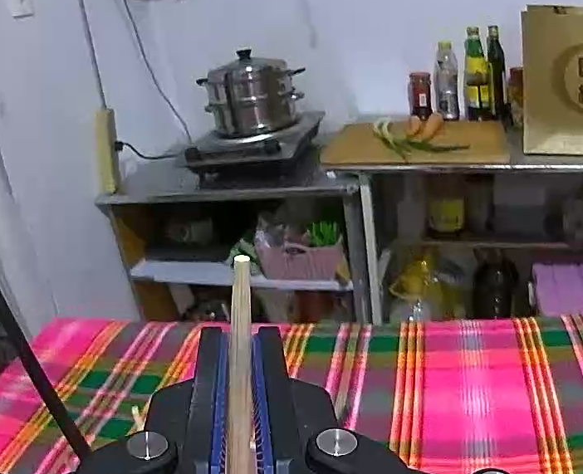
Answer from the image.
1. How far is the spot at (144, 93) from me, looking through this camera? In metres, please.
1.54
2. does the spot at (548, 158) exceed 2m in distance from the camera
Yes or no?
No.
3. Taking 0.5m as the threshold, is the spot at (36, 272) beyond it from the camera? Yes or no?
Yes.
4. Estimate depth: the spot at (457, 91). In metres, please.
1.40
